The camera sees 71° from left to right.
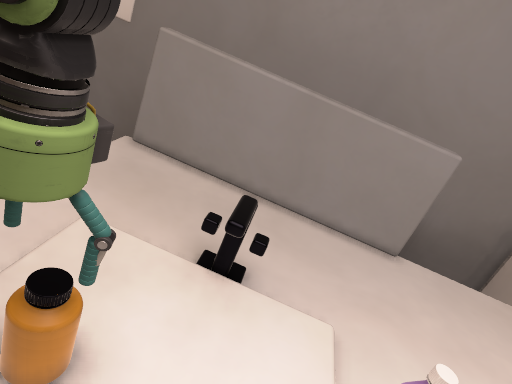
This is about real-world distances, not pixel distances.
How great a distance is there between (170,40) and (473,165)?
1.078m

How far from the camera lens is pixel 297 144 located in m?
1.033

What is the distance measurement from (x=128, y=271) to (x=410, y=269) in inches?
32.58

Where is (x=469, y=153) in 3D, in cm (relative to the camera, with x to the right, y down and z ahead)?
(73.7, -13.3, 124.8)

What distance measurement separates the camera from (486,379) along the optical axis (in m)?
0.765

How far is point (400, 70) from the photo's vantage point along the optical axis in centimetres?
119.3

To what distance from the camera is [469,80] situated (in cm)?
116.7

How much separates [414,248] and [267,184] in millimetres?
710

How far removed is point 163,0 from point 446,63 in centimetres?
96.9

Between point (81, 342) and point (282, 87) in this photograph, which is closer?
point (81, 342)

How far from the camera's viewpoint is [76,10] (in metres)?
0.203

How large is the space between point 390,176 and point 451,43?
50.1 cm

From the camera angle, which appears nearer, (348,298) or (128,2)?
(348,298)

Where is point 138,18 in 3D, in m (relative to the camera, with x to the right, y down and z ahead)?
(-0.419, -0.619, 1.289)

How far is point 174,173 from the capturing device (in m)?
1.047

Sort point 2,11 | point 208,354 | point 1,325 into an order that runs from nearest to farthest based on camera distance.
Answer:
point 2,11 → point 1,325 → point 208,354

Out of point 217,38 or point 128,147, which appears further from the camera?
point 217,38

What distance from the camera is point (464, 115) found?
3.960 ft

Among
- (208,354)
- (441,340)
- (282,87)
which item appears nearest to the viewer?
(208,354)

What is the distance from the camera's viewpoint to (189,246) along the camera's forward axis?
2.556ft

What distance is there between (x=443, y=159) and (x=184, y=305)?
30.64 inches

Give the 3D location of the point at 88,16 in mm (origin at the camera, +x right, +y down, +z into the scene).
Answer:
(-100, -105, 216)

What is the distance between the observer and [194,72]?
1012 millimetres
